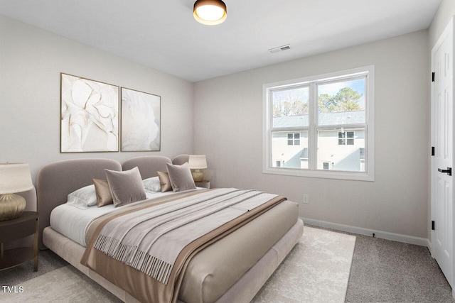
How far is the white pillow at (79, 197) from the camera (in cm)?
261.3
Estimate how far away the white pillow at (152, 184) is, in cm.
333.0
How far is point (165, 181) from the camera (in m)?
3.352
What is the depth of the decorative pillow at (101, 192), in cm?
260.0
